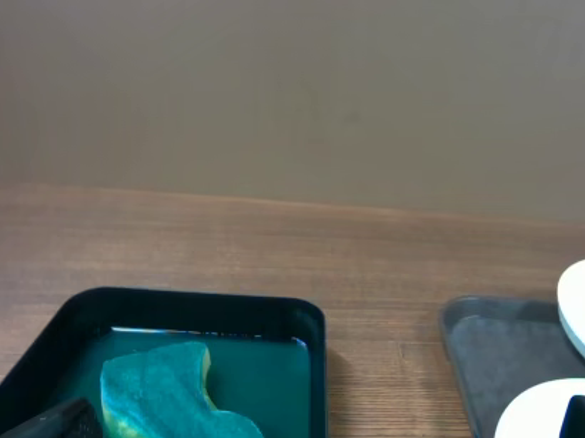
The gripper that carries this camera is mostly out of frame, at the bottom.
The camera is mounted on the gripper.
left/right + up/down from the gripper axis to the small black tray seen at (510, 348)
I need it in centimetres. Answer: right 14.8 centimetres; down 16.5 centimetres
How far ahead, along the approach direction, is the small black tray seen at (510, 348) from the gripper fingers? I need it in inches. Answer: 9.5 inches
